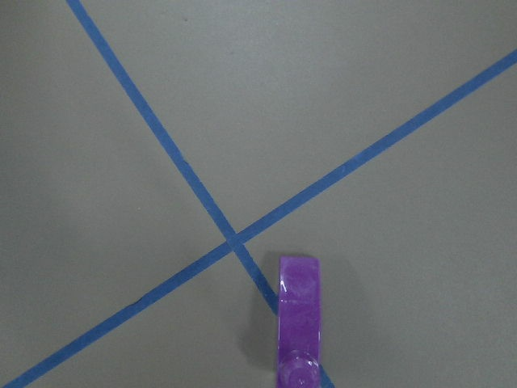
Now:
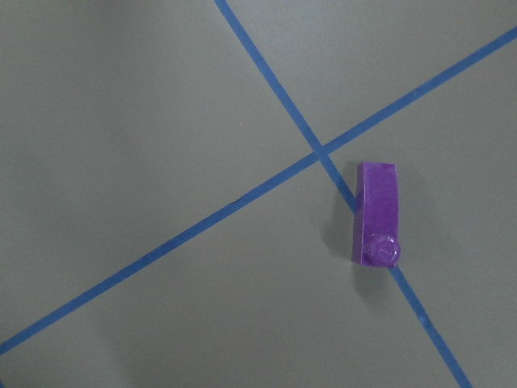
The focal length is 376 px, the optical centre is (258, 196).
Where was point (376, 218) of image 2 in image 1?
[294, 332]
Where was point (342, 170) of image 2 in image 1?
[260, 263]
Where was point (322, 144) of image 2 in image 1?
[236, 231]
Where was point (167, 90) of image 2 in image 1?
[53, 170]
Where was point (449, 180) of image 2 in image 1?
[385, 272]
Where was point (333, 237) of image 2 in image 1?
[251, 344]
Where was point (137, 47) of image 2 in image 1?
[18, 119]
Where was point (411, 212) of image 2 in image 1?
[342, 312]
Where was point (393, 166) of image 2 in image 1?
[316, 261]
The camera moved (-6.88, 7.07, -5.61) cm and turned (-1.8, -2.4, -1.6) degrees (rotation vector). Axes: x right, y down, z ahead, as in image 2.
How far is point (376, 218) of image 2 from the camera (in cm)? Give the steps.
Same point in image 1: (294, 332)
Lens distortion: small
With the camera's turn undone = (294, 332) rotated by (1.8, 2.4, 1.6) degrees = (306, 321)
Shift in y = 321 - 218 = 103 px
Pixels from centre = 321 - 196 = 125 px
Depth = (focal length × move down - pixels from centre × move ahead) / shift = (376 × 7.07 - 125 × (-5.61)) / 103 = (2658.32 - (-701.25)) / 103 = 3359.57 / 103 = 32.6 cm
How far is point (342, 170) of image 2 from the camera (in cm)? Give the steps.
Same point in image 1: (260, 263)
Lens distortion: small
With the camera's turn undone = (260, 263) rotated by (1.8, 2.4, 1.6) degrees = (274, 251)
Shift in y = 251 - 170 = 81 px
Pixels from centre = 251 - 196 = 55 px
Depth = (focal length × move down - pixels from centre × move ahead) / shift = (376 × 7.07 - 55 × (-5.61)) / 81 = (2658.32 - (-308.55)) / 81 = 2966.87 / 81 = 36.6 cm
